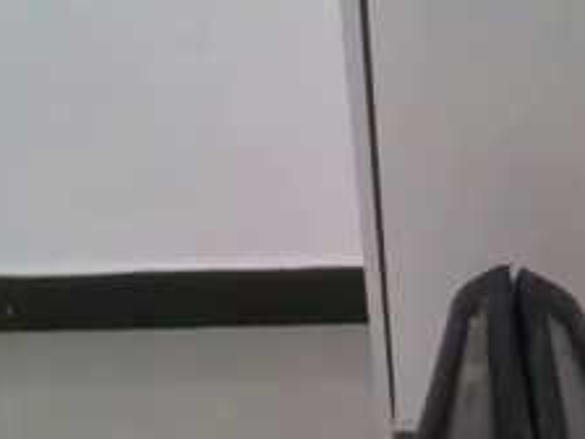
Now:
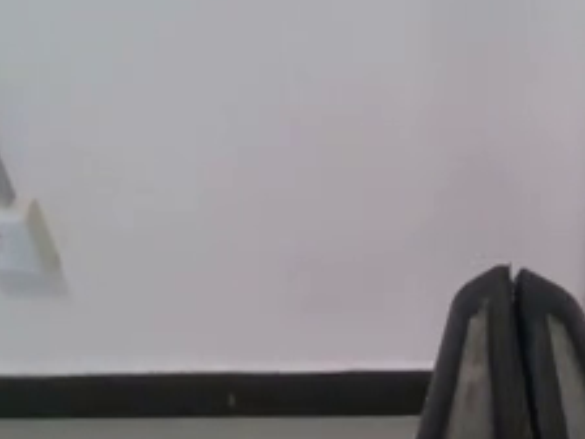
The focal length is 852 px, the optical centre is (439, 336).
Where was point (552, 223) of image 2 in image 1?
[318, 87]
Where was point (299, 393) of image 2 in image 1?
[73, 299]
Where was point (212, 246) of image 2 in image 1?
out of view
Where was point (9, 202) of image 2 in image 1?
out of view
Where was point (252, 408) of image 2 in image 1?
[25, 319]
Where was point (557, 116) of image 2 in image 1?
out of view
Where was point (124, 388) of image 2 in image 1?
out of view
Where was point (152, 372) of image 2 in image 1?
out of view
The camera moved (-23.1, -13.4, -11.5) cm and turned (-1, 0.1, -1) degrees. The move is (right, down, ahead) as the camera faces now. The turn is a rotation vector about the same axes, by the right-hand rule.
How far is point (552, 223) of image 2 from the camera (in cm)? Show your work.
Match in image 1: (318, 87)
Lens distortion: small
Corrected for the turn = (318, 87) rotated by (1, -0.1, 1) degrees = (320, 69)
Disparity in x = 320 - 552 = -232 px
Pixels from centre = 320 - 439 = -119 px
Depth = (focal length * move right - pixels from centre * move ahead) / disparity = (852 * (-23.1) - (-119) * (-11.5)) / (-232) = (-19681.2 - 1368.5) / (-232) = -21049.7 / (-232) = 90.7 cm
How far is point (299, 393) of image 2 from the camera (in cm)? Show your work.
Match in image 1: (73, 299)
Lens distortion: small
Corrected for the turn = (73, 299) rotated by (1, -0.1, 1) degrees = (72, 278)
Disparity in x = 72 - 299 = -227 px
Pixels from centre = 72 - 439 = -367 px
Depth = (focal length * move right - pixels from centre * move ahead) / disparity = (852 * (-23.1) - (-367) * (-11.5)) / (-227) = (-19681.2 - 4220.5) / (-227) = -23901.7 / (-227) = 105.3 cm
